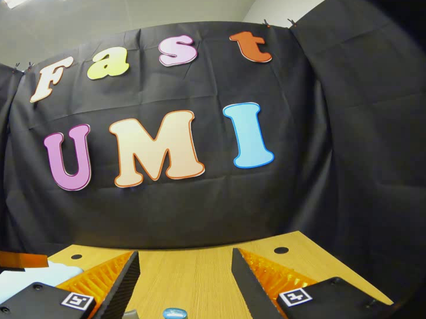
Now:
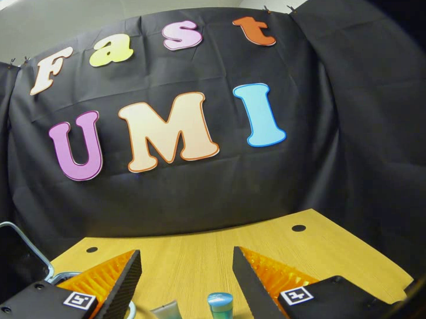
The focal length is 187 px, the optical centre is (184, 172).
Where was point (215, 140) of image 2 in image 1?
[201, 159]
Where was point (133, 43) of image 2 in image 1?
[129, 57]
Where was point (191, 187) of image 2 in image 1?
[175, 205]
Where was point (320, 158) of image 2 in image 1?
[310, 180]
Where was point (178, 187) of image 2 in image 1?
[162, 204]
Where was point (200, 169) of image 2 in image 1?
[185, 188]
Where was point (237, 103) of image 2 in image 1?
[226, 123]
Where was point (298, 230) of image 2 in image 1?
[280, 253]
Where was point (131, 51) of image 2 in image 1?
[127, 65]
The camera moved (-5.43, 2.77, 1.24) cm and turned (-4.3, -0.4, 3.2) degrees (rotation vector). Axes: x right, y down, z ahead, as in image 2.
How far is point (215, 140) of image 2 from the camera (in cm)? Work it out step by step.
In image 1: (201, 159)
Lens distortion: too large to triangulate
Estimated depth ≈ 72.5 cm
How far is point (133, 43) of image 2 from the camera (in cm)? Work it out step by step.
In image 1: (129, 57)
Lens distortion: too large to triangulate
Estimated depth ≈ 68.6 cm
